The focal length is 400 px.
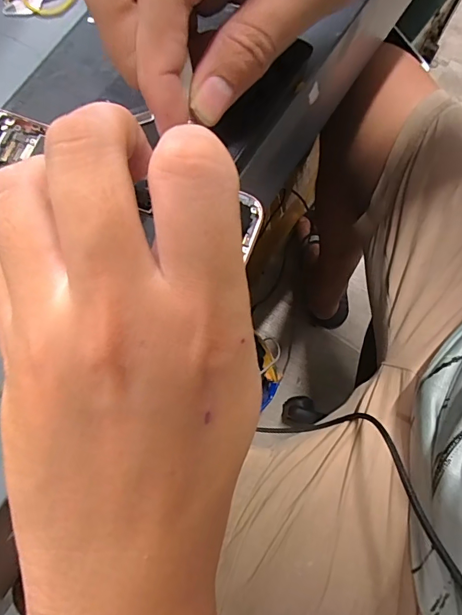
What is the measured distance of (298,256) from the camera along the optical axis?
3.040ft

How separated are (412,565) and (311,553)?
8.5 centimetres

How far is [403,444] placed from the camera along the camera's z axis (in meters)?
0.382

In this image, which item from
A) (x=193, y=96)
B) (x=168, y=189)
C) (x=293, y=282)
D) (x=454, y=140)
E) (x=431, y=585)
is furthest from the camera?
(x=293, y=282)

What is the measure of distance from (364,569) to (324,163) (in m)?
0.476

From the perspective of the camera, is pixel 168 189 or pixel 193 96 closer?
pixel 168 189

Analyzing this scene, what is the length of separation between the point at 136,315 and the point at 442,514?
322mm

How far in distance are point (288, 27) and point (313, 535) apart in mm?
364

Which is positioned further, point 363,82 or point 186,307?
point 363,82

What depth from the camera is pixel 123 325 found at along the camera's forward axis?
0.102m

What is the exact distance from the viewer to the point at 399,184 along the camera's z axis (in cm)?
45.9

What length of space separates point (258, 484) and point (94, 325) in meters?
0.335

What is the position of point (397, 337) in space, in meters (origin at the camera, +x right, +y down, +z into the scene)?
(0.181, 0.033, 0.445)

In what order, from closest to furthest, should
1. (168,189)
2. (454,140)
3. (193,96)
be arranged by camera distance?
(168,189) → (193,96) → (454,140)

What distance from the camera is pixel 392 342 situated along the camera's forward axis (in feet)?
1.471

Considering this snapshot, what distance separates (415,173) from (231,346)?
0.426 m

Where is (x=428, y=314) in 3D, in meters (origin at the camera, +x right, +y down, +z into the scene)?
(0.208, 0.007, 0.429)

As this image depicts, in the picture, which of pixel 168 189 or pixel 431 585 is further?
pixel 431 585

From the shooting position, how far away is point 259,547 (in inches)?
13.56

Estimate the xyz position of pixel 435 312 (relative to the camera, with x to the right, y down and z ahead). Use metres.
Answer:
(0.213, 0.005, 0.425)

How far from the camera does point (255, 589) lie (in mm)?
332

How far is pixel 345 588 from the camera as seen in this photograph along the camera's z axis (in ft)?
1.117

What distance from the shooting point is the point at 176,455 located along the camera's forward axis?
0.112 m
